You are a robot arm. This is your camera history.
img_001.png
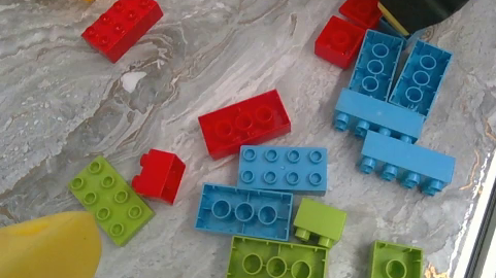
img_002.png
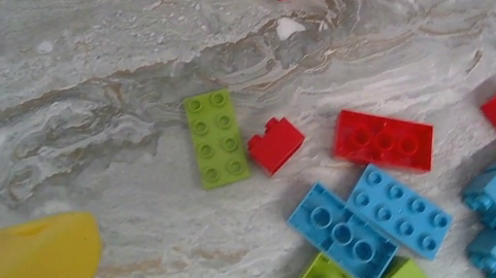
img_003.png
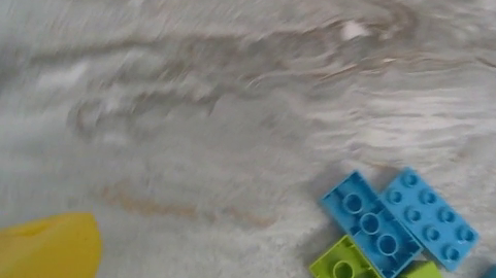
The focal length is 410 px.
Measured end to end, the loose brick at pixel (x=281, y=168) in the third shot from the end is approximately 6.3 cm.
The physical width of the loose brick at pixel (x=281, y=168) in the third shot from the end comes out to 3.2 cm.
